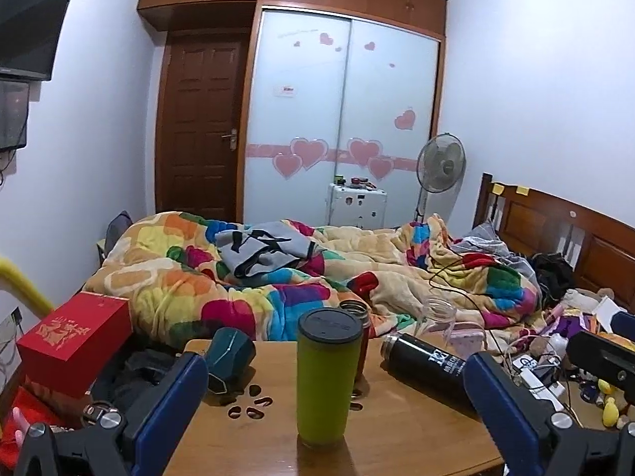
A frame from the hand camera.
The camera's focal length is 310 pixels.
Prompt: Would the tall lime-green cup make it through a 3in-wide passage?
Response: Yes

Prompt: Would you say the colourful blanket or the tall lime-green cup is farther from the camera?
Response: The colourful blanket

Prompt: Could you work out the distance between the tall lime-green cup at pixel (329, 335) and the colourful blanket at pixel (180, 289)?
Response: 21.9in

